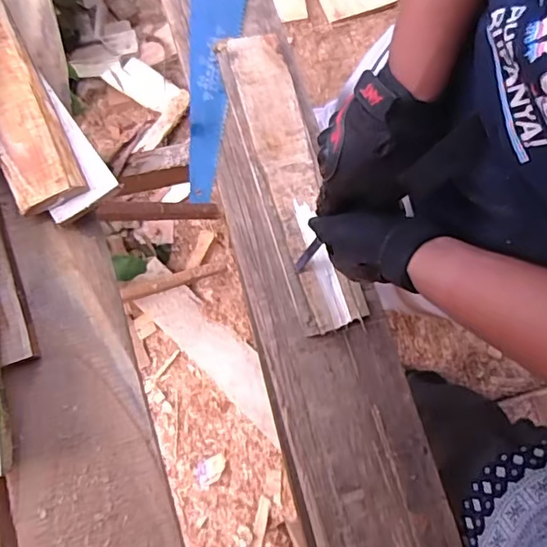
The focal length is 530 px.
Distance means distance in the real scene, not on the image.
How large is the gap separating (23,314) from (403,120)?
487mm

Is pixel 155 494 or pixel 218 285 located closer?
pixel 155 494

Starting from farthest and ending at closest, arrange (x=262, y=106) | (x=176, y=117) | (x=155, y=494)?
1. (x=176, y=117)
2. (x=262, y=106)
3. (x=155, y=494)

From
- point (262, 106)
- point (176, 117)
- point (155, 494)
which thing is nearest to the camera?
point (155, 494)

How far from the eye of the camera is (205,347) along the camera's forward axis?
1362mm

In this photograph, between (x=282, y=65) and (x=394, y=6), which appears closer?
(x=282, y=65)

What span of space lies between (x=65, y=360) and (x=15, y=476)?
13.4 cm

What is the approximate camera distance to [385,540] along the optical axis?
62.6 centimetres

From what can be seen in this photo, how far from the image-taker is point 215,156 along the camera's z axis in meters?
0.695

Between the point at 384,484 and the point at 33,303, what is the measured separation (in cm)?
46.3

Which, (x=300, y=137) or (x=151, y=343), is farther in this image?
(x=151, y=343)

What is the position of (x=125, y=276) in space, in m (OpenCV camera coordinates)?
(-0.349, 0.005, 1.242)

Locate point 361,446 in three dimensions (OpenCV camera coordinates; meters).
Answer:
(0.100, 0.198, 0.644)

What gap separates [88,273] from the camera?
2.185 ft

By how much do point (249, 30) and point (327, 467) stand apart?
58.3 cm

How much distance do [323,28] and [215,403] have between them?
3.458ft

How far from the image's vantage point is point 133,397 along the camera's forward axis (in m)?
0.633

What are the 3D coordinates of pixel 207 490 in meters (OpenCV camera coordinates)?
(-0.162, 0.519, 1.336)

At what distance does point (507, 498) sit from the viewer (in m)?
0.604

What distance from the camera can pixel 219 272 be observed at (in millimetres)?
1327

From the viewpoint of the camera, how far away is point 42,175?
635 millimetres

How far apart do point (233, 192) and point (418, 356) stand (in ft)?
2.662

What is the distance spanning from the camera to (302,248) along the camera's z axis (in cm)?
65.6
